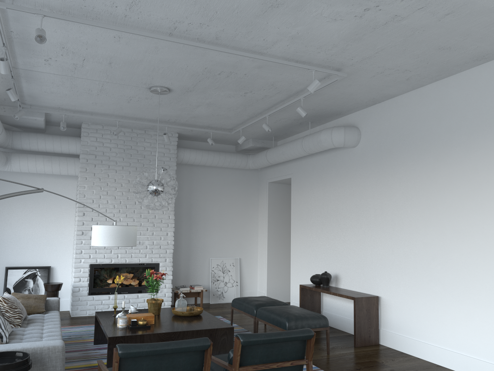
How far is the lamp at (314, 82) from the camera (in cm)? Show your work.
Edges: (314, 71), (308, 90)
Actual size ~ 21.5 cm
Size in pixels = sqrt((314 - 308)**2 + (90 - 71)**2) = 20 px
Focal length ~ 430 px
Depth = focal length * actual size / size in pixels = 430 * 21.5 / 20 = 462.2 cm
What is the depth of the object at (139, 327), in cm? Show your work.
Edges: (128, 327), (150, 327)
Actual size ~ 24.0 cm
Size in pixels = 150 - 128 = 22 px
Depth = focal length * actual size / size in pixels = 430 * 24.0 / 22 = 469.1 cm
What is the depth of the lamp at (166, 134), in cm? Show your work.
Edges: (166, 127), (170, 142)
Actual size ~ 27.0 cm
Size in pixels = sqrt((170 - 166)**2 + (142 - 127)**2) = 16 px
Depth = focal length * actual size / size in pixels = 430 * 27.0 / 16 = 725.6 cm
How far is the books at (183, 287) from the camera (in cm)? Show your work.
Edges: (175, 287), (189, 287)
Actual size ~ 26.6 cm
Size in pixels = 189 - 175 = 14 px
Depth = focal length * actual size / size in pixels = 430 * 26.6 / 14 = 817.0 cm
